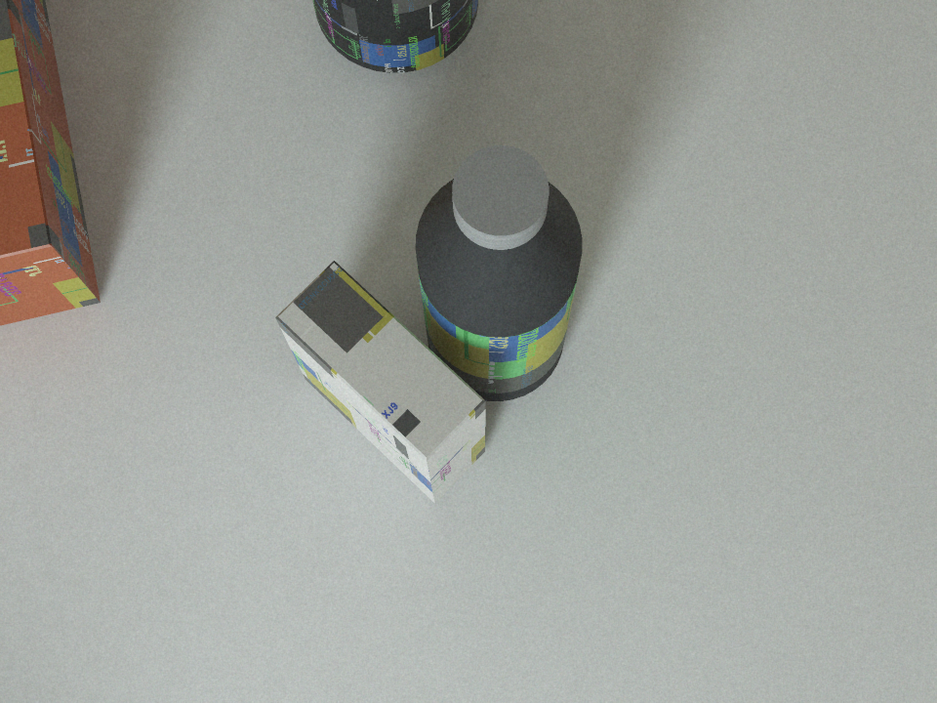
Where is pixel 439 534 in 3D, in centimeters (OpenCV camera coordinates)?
(-1.2, 7.4, 58.8)

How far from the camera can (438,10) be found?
1.943 feet

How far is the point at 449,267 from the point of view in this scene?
48.0 cm

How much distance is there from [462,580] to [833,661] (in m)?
0.149

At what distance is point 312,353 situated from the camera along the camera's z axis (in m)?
0.514

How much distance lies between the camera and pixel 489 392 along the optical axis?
0.585 meters

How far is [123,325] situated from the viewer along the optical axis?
0.612 m

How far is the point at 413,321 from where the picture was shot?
2.004 feet

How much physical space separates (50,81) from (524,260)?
259 millimetres

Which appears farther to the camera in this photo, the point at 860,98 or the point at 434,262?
the point at 860,98

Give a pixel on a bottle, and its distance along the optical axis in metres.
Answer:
(499, 272), 0.472 metres

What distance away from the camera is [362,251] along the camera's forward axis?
61.9 cm

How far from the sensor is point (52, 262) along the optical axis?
1.833ft

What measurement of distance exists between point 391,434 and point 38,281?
16.3 cm

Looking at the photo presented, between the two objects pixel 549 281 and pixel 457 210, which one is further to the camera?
pixel 549 281

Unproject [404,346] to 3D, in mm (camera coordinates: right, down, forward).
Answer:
(-22, -2, 512)

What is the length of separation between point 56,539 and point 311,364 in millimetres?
137

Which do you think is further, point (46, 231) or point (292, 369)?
point (292, 369)
